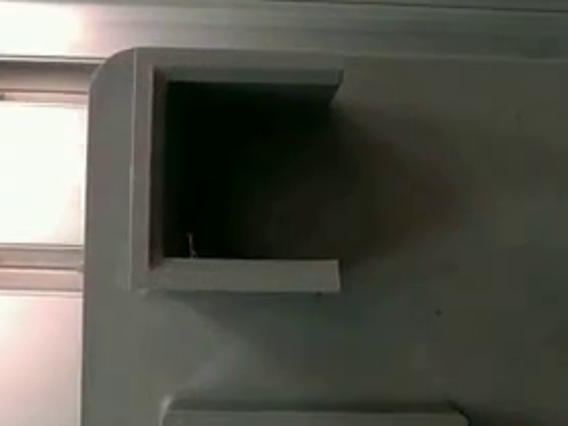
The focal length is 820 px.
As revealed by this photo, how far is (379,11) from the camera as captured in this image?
179mm

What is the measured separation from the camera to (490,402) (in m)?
0.168

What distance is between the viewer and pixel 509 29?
0.180 m

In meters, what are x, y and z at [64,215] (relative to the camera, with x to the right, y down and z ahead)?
(-0.047, 0.000, 0.173)

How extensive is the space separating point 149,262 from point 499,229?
0.258 ft

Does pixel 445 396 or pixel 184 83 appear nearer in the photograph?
pixel 184 83

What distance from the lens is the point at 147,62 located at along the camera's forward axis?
130 millimetres

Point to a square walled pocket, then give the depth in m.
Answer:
(241,173), 0.168 m

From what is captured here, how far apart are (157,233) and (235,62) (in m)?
0.031

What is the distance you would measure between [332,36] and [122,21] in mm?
46

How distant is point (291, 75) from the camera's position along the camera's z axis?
13.3 cm

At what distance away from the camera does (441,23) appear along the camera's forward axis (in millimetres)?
179

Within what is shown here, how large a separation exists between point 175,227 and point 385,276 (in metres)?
0.049

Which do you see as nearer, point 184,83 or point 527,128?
point 184,83

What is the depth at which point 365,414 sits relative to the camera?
0.512ft

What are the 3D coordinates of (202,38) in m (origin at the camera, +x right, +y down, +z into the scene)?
(-0.018, -0.038, 0.177)

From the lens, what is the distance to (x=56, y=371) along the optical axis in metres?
0.170
